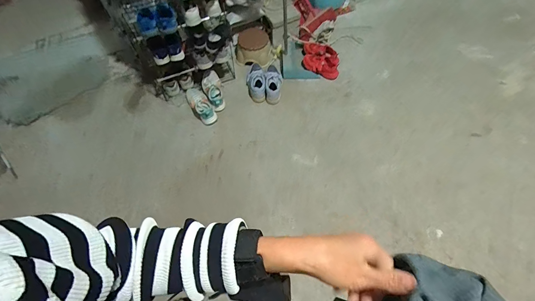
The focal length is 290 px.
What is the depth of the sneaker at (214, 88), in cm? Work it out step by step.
Opposite edges: (205, 72), (223, 109)
Real size across the view ≈ 23.6 cm
Apparent size = √((223 - 205)² + (109 - 72)²) = 41 px
Depth = focal length · real size / apparent size = 290 · 23.6 / 41 = 166.9 cm
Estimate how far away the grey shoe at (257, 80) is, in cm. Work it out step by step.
Opposite edges: (255, 63), (257, 103)
Real size across the view ≈ 23.1 cm
Apparent size = √((257 - 255)² + (103 - 63)²) = 40 px
Depth = focal length · real size / apparent size = 290 · 23.1 / 40 = 167.5 cm
